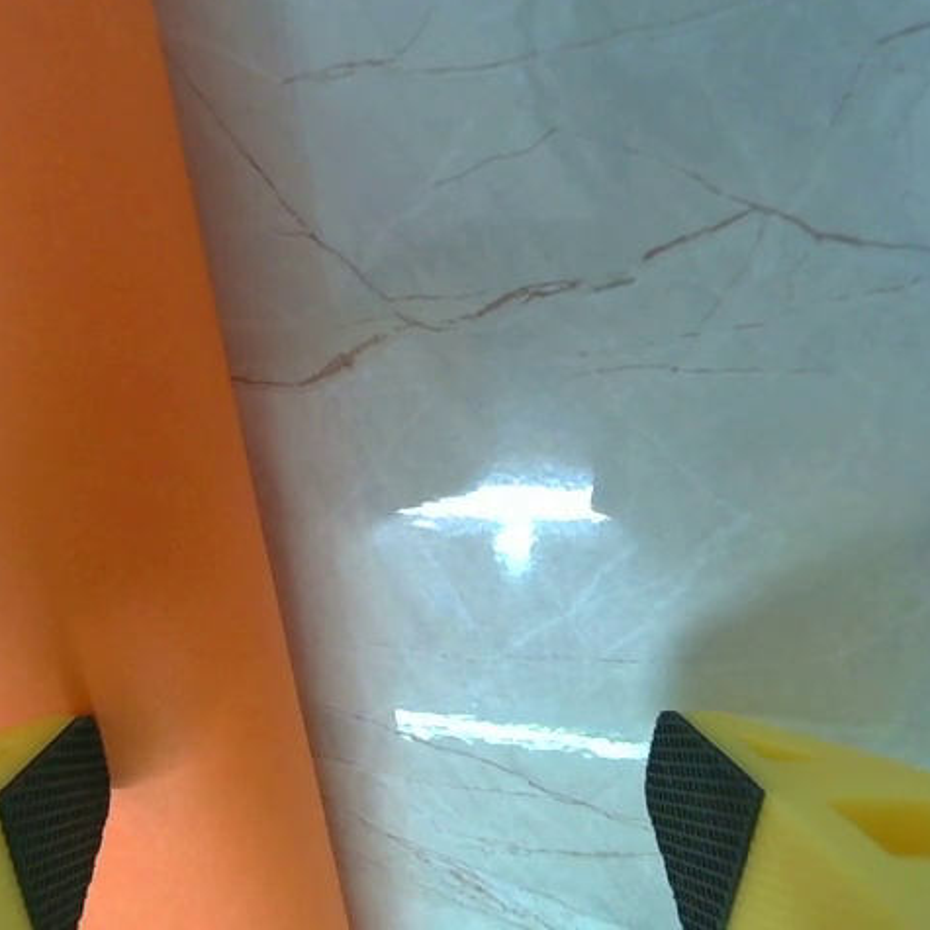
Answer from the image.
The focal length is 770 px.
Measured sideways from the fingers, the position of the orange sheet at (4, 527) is 1.6 in to the left.
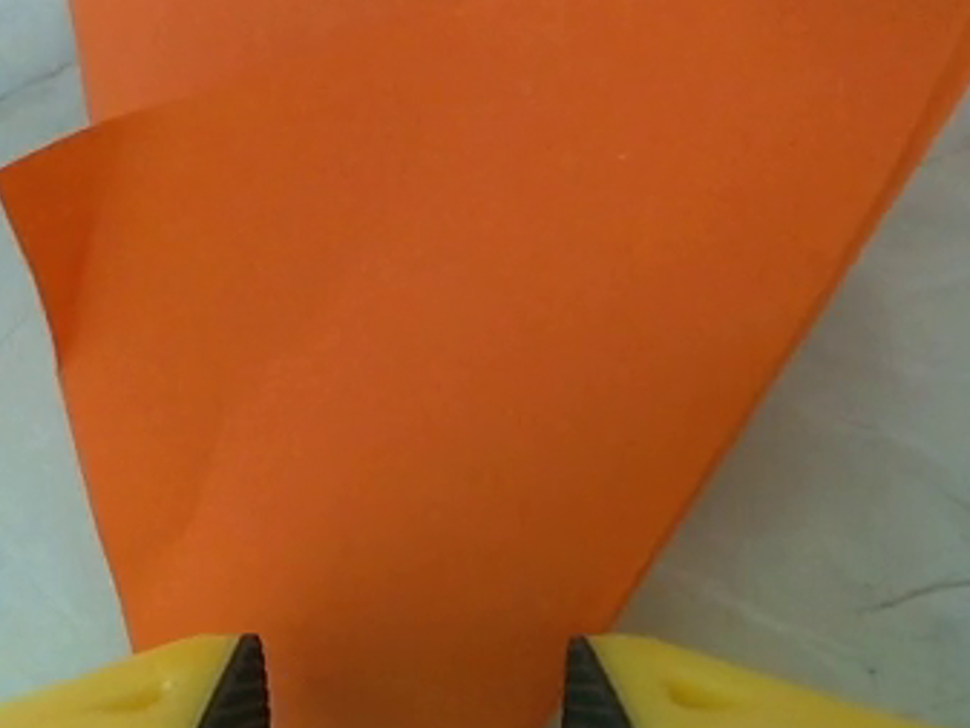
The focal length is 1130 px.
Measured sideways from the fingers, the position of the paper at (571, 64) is 0.6 in to the right.
